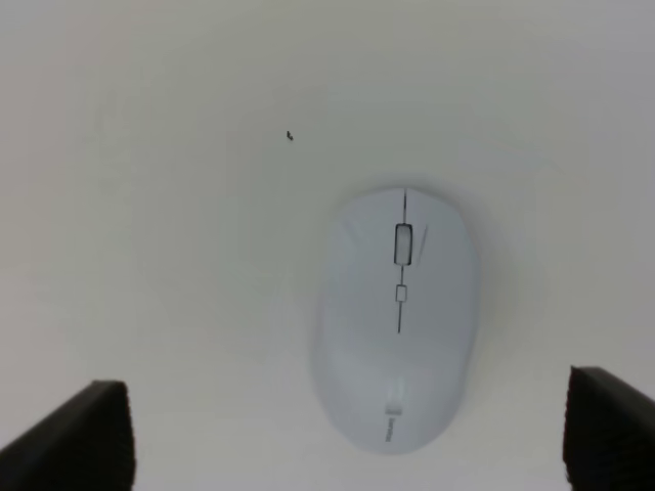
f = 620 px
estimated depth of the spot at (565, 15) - 22.5 cm
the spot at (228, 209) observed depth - 22.5 cm
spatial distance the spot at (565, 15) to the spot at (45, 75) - 18.5 cm
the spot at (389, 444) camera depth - 23.2 cm
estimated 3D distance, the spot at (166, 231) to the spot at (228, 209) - 2.4 cm
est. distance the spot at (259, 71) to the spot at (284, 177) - 3.8 cm
